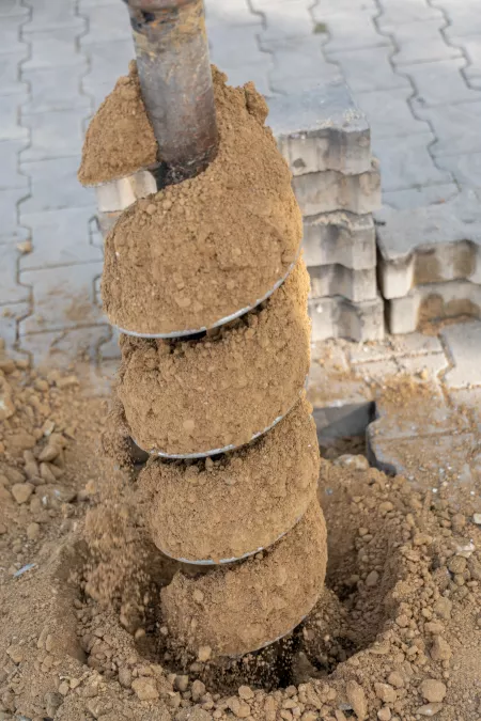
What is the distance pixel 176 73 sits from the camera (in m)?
2.05

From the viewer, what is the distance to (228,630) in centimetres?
290

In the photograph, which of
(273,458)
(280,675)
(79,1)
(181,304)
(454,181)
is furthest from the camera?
(79,1)

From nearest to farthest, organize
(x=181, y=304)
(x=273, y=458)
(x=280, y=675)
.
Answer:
(x=181, y=304)
(x=273, y=458)
(x=280, y=675)

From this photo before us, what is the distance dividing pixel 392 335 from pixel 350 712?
210 cm

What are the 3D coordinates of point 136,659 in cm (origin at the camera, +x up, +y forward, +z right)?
(-99, 297, -34)

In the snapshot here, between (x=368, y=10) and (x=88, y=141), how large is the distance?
5178 mm

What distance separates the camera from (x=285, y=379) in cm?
247

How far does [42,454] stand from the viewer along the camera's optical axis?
4.03 meters

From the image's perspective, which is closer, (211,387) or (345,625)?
(211,387)

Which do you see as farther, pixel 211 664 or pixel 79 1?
pixel 79 1

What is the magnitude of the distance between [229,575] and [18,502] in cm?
136

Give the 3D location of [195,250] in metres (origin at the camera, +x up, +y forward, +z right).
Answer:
(0.27, 2.17, -0.11)

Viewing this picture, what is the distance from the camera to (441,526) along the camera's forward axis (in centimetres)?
352

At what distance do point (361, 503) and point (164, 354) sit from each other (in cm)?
156

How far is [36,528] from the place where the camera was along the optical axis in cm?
368

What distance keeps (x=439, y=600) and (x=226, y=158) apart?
1.77 m

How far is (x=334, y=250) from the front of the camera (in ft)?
13.7

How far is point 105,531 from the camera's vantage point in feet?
11.0

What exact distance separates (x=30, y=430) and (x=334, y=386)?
4.72 feet

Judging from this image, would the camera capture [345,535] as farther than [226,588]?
Yes

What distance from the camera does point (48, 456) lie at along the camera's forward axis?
4.03m

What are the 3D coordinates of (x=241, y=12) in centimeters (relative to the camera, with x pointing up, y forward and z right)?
(269, 694, 0)
